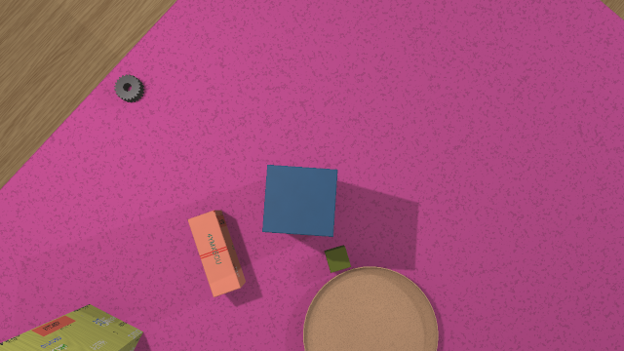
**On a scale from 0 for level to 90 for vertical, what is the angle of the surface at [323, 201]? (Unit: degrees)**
~0 degrees

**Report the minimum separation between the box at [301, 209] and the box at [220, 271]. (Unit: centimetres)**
~5.7cm

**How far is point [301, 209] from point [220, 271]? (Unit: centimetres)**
~16.2cm

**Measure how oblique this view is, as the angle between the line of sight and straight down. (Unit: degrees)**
~4 degrees

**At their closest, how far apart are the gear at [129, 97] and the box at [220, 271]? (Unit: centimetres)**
~17.5cm

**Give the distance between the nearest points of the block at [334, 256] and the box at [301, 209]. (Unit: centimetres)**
~2.4cm

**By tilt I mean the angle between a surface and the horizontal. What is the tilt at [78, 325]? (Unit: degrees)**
~90 degrees

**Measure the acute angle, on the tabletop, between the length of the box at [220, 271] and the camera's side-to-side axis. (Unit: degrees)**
~71 degrees

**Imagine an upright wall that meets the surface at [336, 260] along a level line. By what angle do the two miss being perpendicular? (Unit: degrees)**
~0 degrees

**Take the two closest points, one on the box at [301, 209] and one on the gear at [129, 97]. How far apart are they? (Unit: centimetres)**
~20.7cm

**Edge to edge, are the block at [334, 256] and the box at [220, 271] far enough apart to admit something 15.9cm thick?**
no

